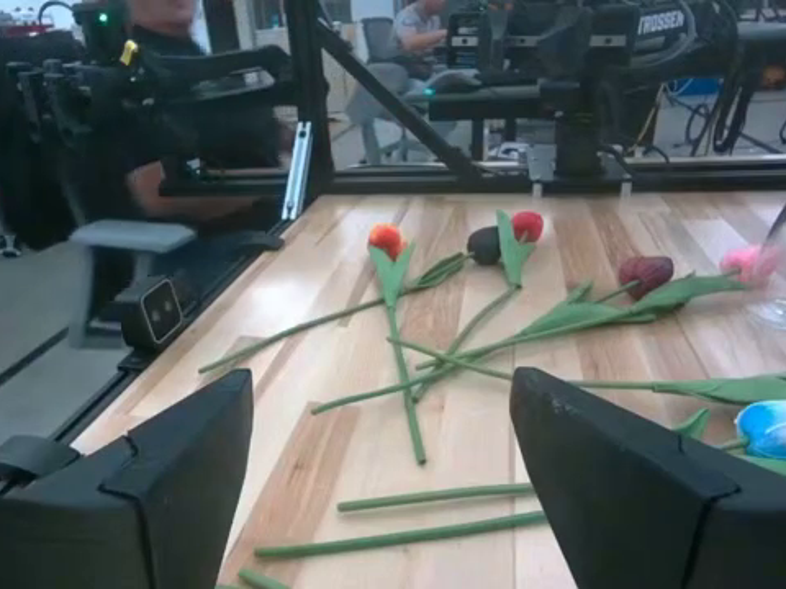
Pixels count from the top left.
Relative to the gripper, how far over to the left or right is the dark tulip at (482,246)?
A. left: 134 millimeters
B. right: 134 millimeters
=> B.
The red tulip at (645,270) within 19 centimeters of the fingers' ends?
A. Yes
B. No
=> B.
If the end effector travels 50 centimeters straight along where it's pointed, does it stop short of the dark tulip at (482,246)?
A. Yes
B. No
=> B.
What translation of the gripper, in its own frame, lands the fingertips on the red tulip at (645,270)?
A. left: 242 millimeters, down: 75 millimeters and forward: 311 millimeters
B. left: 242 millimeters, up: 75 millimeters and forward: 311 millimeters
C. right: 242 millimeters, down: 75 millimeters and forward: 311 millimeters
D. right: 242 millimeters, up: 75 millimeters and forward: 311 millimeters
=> C.
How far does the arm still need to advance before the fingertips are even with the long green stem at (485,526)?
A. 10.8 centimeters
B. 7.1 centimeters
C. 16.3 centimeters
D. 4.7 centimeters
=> A.
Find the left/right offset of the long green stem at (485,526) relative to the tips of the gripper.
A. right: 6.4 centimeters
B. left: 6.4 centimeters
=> A.
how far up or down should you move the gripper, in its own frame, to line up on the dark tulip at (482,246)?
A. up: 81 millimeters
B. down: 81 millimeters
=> B.
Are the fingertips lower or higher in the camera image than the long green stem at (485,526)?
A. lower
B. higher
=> B.
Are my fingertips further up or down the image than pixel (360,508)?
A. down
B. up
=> B.
